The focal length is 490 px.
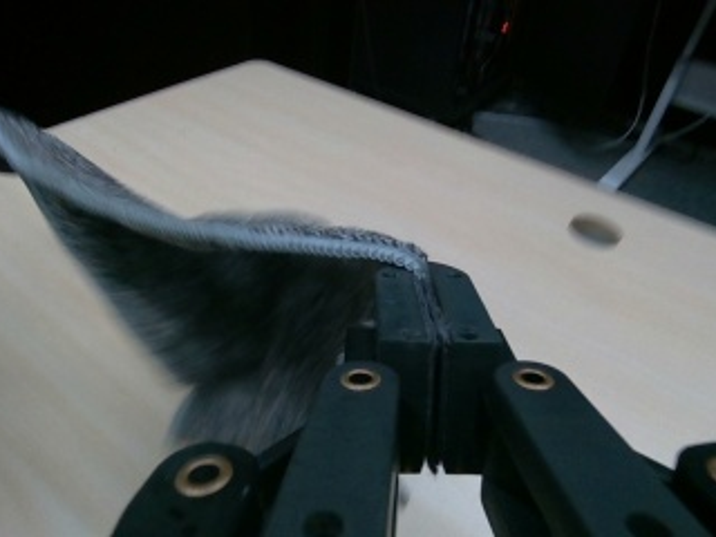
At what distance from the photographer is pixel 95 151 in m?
0.529

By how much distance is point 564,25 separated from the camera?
194.0 centimetres

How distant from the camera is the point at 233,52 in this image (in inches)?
62.66

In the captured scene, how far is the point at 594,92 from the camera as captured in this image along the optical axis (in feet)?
6.453

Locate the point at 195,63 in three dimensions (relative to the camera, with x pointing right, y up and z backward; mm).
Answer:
(-492, 623, -1492)

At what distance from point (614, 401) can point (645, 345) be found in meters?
0.068

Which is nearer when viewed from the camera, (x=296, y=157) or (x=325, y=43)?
(x=296, y=157)

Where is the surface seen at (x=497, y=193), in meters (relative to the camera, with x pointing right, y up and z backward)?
(0.149, 0.079, -0.511)

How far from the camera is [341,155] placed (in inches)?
21.73

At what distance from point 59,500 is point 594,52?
220.8 centimetres

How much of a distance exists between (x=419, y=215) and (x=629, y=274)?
19.8cm

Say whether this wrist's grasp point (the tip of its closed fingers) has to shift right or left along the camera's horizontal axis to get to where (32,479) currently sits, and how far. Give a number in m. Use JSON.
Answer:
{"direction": "left", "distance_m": 0.192}

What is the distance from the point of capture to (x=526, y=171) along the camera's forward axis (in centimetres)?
54.9

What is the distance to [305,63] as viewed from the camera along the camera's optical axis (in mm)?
1707

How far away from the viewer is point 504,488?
0.230 ft

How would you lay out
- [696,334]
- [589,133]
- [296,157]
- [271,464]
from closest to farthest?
[271,464] → [696,334] → [296,157] → [589,133]

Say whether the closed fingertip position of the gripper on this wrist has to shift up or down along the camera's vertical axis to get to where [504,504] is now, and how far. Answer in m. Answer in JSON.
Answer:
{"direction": "down", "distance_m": 0.028}

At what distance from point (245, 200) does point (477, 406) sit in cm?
42.6

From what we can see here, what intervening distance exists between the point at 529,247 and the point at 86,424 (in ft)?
1.226

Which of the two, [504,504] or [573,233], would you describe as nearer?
[504,504]

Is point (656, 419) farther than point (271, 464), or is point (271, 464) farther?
point (656, 419)

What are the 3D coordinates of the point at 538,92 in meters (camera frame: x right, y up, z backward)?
(0.811, 0.790, -2.152)

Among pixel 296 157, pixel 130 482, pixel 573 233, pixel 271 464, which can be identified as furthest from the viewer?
pixel 296 157

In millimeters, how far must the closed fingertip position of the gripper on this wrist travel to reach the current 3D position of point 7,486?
279

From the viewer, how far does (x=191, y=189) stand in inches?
19.09

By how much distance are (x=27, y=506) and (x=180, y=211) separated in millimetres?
265

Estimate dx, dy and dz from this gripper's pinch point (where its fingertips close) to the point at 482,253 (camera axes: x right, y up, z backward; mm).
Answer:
(100, 20, -324)
